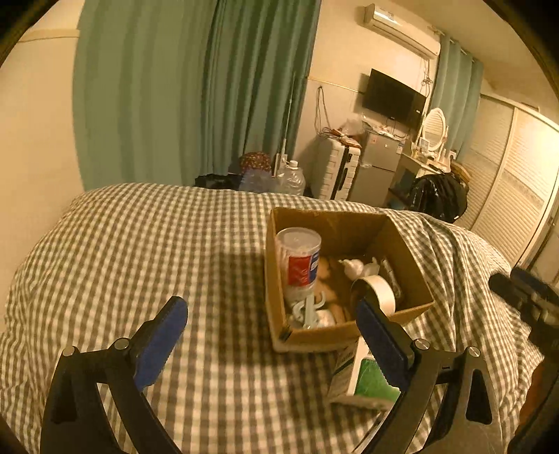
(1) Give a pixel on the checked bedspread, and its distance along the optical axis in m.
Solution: x=157, y=251, 0.321 m
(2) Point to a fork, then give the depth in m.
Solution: not visible
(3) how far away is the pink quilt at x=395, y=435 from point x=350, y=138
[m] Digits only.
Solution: not in frame
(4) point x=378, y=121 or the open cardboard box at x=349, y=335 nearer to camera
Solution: open cardboard box at x=349, y=335
